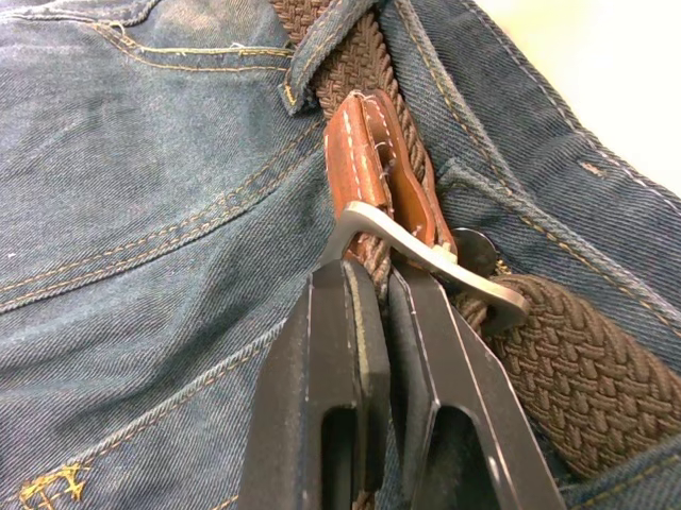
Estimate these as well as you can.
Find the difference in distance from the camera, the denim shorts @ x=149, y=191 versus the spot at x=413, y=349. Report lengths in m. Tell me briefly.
Something like 0.070 m.
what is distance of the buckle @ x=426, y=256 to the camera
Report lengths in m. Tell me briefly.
Looks like 0.082 m.
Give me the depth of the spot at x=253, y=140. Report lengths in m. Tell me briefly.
Roughly 0.137 m.
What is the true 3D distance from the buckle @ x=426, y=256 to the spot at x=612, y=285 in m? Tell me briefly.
My estimate is 0.043 m.
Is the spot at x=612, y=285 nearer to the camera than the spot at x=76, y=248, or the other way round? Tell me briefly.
The spot at x=612, y=285 is in front.
